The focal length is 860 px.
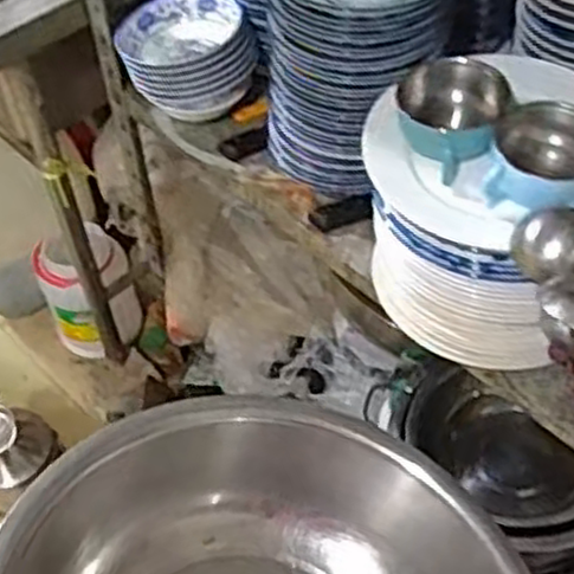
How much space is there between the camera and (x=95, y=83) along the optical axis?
142.4 centimetres

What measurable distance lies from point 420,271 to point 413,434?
27.1 cm

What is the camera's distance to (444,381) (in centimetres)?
112.5

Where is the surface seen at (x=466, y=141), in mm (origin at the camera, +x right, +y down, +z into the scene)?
(176, -142, 848)

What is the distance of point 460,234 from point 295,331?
0.651 metres

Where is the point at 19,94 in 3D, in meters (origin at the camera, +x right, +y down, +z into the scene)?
(-0.382, -0.275, 1.245)

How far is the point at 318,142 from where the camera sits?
3.581 feet

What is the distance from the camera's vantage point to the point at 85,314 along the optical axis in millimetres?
1807

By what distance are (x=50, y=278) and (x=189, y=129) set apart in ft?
2.197

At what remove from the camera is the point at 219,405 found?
2.099ft

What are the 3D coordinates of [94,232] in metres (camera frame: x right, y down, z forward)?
(-0.390, -0.109, 1.743)

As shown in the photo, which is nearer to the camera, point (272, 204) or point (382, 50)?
point (382, 50)

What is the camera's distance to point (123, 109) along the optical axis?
4.360ft

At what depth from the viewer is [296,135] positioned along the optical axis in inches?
43.41

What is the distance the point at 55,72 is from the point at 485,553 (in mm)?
1041

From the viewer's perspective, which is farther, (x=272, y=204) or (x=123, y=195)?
(x=123, y=195)

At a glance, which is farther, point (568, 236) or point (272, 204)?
point (272, 204)

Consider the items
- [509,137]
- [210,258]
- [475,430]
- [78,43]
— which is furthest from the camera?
[210,258]

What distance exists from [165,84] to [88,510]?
768 millimetres

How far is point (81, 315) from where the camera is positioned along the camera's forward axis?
5.908ft

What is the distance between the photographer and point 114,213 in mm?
1903

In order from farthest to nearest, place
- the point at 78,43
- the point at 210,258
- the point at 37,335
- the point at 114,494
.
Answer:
the point at 37,335
the point at 210,258
the point at 78,43
the point at 114,494

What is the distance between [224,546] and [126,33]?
0.812 m
